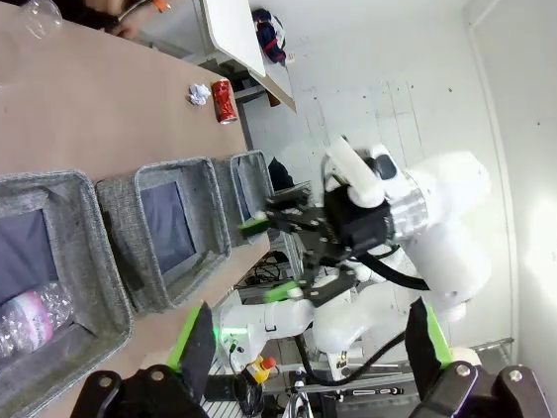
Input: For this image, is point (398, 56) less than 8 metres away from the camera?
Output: Yes
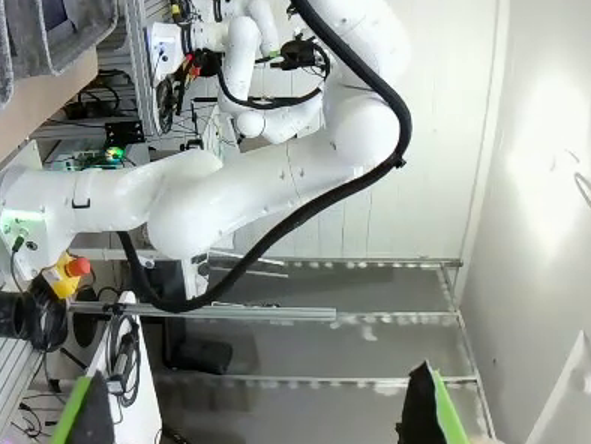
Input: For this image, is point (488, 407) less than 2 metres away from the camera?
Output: No
